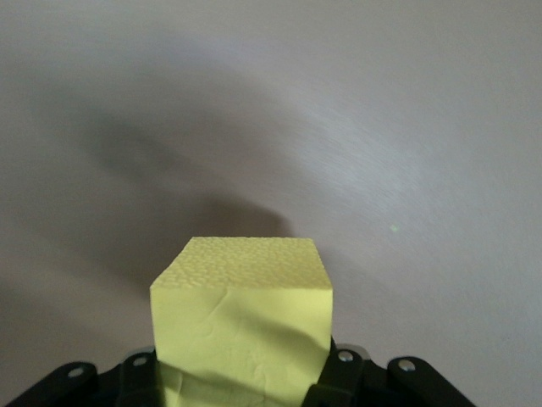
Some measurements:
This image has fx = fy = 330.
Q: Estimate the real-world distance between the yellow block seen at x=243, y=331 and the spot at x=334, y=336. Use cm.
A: About 11.5 cm.
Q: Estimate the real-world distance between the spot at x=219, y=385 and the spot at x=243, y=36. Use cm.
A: About 15.9 cm.
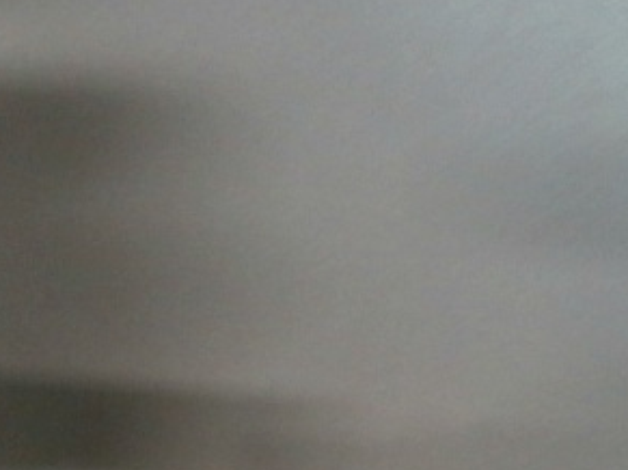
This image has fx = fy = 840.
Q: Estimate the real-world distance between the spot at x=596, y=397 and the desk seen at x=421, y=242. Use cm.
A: About 7.4 cm.
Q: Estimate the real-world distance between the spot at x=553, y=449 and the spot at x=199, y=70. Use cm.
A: About 15.6 cm.
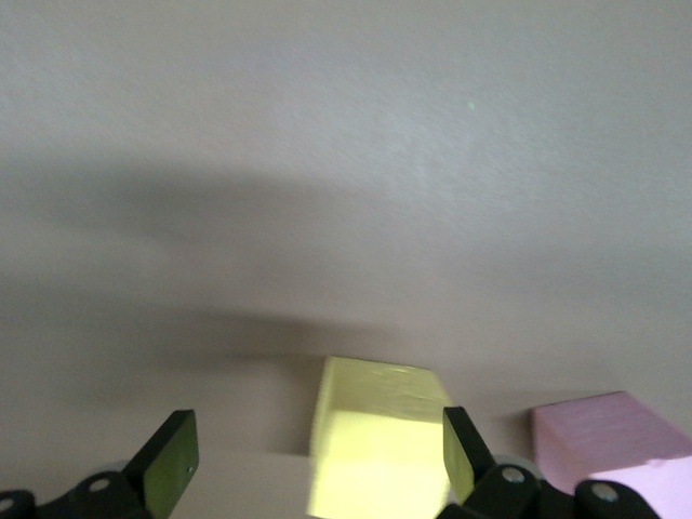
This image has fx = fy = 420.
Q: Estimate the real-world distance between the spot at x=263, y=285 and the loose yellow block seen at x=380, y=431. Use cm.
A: About 9.8 cm.
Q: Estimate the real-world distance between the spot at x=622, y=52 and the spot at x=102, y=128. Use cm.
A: About 26.9 cm.
